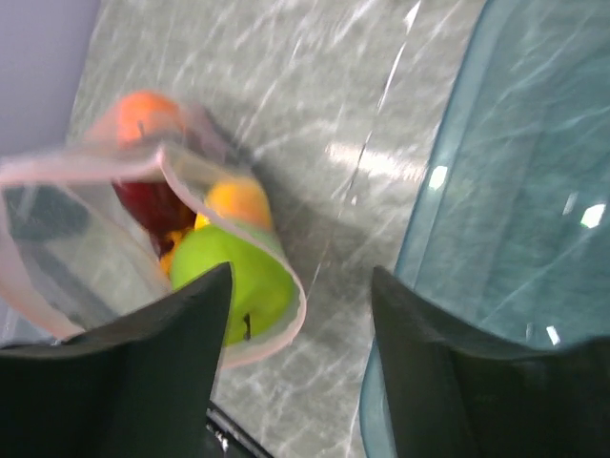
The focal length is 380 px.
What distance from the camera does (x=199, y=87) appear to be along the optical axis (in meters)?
0.437

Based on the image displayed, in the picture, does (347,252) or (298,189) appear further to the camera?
(298,189)

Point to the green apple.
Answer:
[237,273]

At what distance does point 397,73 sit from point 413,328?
27.9cm

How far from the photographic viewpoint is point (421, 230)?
0.972 feet

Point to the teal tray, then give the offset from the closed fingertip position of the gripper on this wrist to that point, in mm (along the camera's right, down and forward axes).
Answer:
[515, 190], offset (149, -44, 115)

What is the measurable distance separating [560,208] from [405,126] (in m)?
0.129

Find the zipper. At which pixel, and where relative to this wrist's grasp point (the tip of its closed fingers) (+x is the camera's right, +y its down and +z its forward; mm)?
(291, 320), offset (-8, 39, 82)

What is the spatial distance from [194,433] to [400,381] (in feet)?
0.193

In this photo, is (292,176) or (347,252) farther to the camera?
(292,176)

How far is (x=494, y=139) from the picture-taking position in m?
0.273

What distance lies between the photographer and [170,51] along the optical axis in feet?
1.537

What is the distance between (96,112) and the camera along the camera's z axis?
0.548m

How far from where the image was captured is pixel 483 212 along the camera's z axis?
0.899 ft

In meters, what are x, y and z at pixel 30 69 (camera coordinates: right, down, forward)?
(-0.419, -0.234, 0.549)

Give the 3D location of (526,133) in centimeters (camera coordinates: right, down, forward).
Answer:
(15.2, -6.6, 26.2)

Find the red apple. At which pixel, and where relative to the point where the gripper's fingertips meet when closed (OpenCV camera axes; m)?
(143, 205), offset (-0.129, -0.035, 0.147)

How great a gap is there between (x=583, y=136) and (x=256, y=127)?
28.1 cm

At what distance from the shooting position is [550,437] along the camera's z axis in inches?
1.57

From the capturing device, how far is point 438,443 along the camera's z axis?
7.1 cm

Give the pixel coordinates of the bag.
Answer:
(86, 258)

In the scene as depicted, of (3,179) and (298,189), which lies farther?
(298,189)
